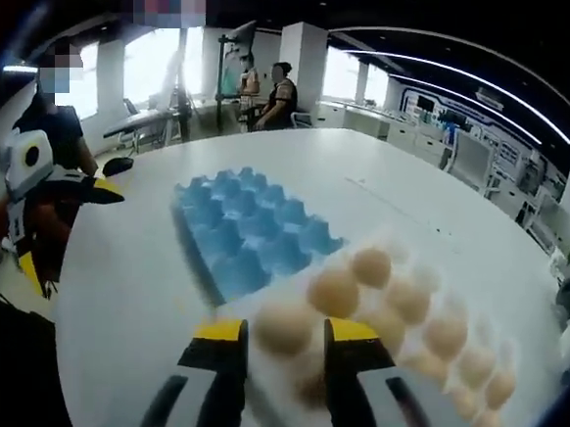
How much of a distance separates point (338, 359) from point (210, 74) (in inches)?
192.69

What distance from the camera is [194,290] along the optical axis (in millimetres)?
184

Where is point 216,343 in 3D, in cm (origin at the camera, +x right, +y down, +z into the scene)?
(-3.2, 6.0, 7.8)

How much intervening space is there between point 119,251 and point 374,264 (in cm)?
30.7

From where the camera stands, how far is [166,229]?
0.838 ft

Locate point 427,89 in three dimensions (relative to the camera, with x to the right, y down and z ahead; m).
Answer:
(4.538, -4.071, 4.535)

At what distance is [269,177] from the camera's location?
16.24 inches

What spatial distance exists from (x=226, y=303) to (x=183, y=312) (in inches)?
2.27

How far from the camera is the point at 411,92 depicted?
16.609 ft

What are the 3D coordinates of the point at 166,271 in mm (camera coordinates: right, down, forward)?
(-133, 64, 198)

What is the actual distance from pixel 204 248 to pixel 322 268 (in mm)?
120

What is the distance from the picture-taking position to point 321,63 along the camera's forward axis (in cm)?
370.3

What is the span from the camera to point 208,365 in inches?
2.42

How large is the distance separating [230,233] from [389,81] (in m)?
7.61

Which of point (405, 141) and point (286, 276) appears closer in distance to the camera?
point (286, 276)

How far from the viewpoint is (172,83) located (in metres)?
0.53

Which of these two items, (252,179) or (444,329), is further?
(252,179)

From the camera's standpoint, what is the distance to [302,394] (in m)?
0.09

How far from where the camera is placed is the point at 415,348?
0.11 meters

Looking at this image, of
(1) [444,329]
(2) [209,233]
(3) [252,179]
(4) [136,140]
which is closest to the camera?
(1) [444,329]

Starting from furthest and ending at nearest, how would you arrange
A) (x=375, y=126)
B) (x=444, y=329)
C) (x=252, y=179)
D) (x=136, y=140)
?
(x=375, y=126) > (x=136, y=140) > (x=252, y=179) > (x=444, y=329)

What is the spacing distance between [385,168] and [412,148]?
2148mm

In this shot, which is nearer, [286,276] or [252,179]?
[286,276]
